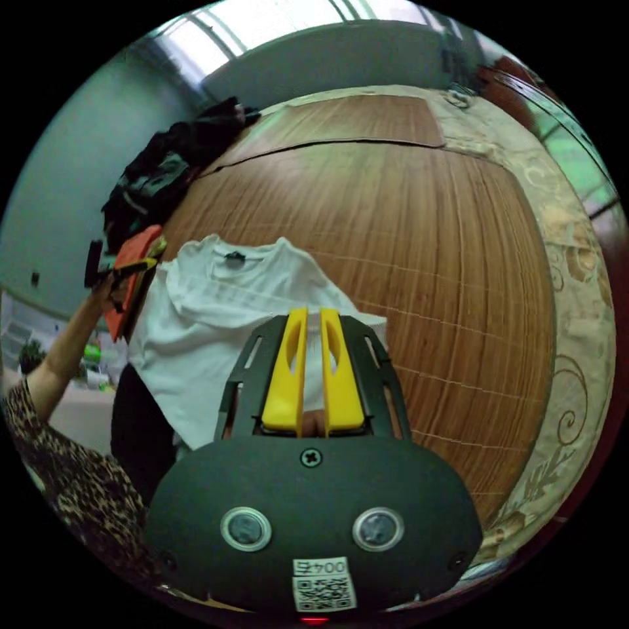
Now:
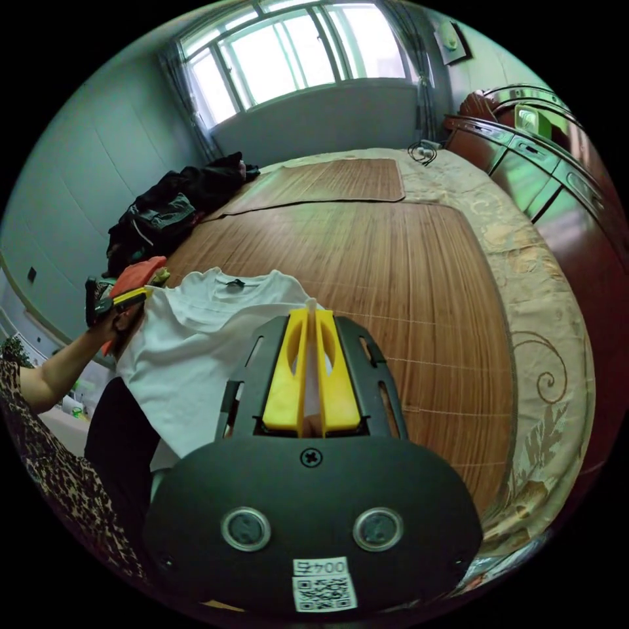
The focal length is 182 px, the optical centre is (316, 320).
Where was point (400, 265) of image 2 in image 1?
[449, 238]
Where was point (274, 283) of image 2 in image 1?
[281, 257]
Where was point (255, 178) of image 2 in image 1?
[255, 121]
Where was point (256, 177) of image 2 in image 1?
[256, 119]
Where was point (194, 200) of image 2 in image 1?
[187, 155]
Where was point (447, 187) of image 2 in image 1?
[495, 141]
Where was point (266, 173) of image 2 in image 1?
[268, 115]
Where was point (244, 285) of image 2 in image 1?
[245, 258]
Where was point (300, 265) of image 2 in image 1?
[315, 228]
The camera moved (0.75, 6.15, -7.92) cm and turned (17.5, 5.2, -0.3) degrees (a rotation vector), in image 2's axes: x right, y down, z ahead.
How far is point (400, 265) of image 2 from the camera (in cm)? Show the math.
Same point in image 1: (449, 238)
Lens distortion: too large to triangulate
Depth ≈ 33.7 cm
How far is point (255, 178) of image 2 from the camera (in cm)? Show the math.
Same point in image 1: (255, 121)
Lens distortion: too large to triangulate
Depth ≈ 98.2 cm
